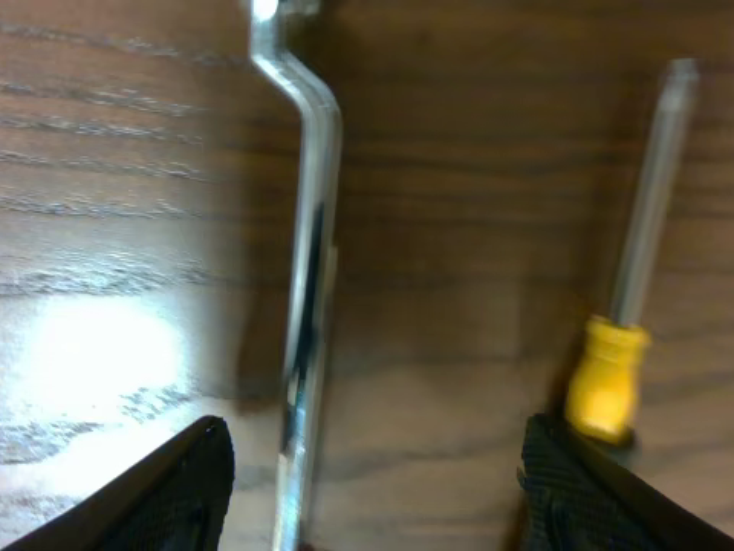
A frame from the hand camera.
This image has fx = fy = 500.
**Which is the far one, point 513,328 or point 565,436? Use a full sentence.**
Out of point 513,328 and point 565,436, the one further from the camera is point 513,328.

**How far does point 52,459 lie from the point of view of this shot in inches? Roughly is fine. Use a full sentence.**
The photo places point 52,459 at a depth of 4 inches.

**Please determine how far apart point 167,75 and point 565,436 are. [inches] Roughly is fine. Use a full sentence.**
distance from point 167,75 to point 565,436 is roughly 4 inches

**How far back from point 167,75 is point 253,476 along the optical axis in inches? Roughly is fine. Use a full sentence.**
The distance from the camera to point 253,476 exceeds that to point 167,75 by 1 inch.

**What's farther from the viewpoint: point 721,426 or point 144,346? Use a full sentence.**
Between point 721,426 and point 144,346, the more distant from the lens is point 721,426.

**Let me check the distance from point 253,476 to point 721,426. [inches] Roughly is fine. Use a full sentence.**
Taking depth into account, point 253,476 and point 721,426 are 5 inches apart.

